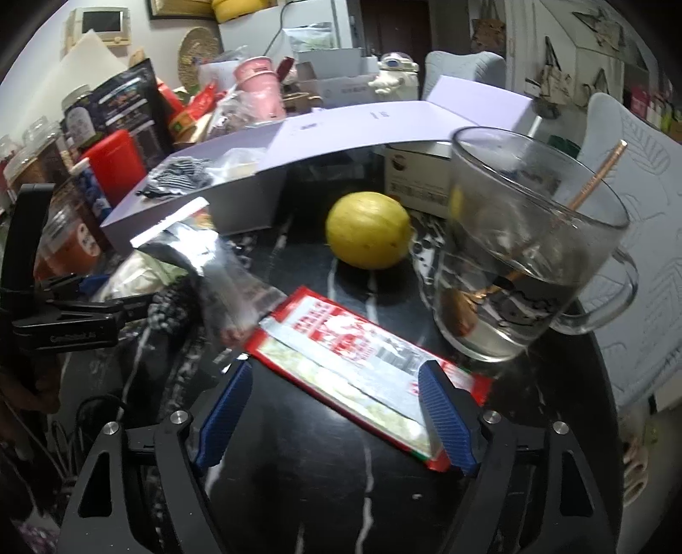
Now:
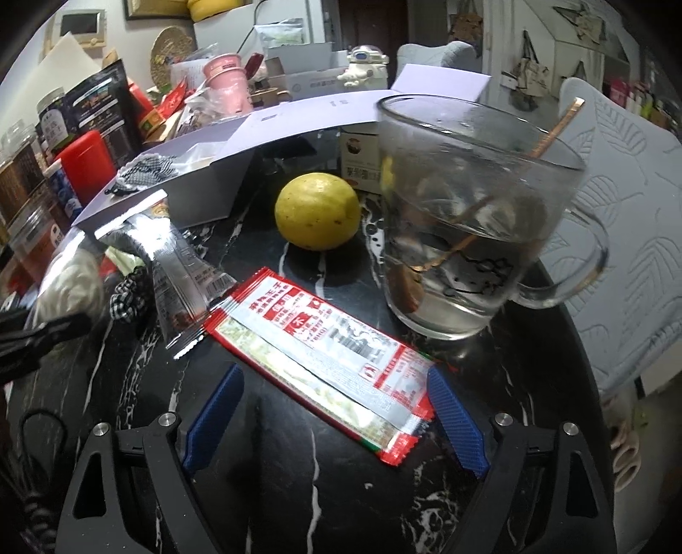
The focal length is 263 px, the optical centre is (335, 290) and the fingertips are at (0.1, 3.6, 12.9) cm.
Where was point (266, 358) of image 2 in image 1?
[314, 378]
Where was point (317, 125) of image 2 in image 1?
[363, 139]
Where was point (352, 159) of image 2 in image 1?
[397, 175]
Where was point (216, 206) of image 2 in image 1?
[258, 215]
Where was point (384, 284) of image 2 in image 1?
[434, 306]
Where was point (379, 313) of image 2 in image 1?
[427, 334]
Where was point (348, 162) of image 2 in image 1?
[392, 177]
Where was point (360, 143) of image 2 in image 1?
[406, 160]
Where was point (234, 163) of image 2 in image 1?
[278, 173]
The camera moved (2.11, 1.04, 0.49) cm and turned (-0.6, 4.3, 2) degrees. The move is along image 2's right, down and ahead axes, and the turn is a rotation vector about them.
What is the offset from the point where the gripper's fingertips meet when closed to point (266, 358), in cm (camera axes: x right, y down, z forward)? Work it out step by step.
Match in image 1: (314, 378)
Lens distortion: too large to triangulate
Depth by eye ~ 13.3 cm
Right of the camera ~ -3.7 cm
Down from the camera ~ 3.6 cm
From the fingertips = (right, down, depth) - fingertips = (-3.7, 3.6, 13.3) - (0.1, 3.6, 12.9) = (-3.8, 0.0, 0.4) cm
Is that point where the fingertips would close? maybe
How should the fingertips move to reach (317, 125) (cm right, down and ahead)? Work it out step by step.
Match in image 1: (363, 139)
Lens distortion: too large to triangulate
Depth by eye ~ 19.2 cm
Right of the camera ~ -1.5 cm
Down from the camera ~ -14.1 cm
From the fingertips = (right, down, depth) - fingertips = (-1.5, -14.1, 19.2) - (0.1, 3.6, 12.9) = (-1.6, -17.7, 6.3) cm
Is that point where the fingertips would close? no
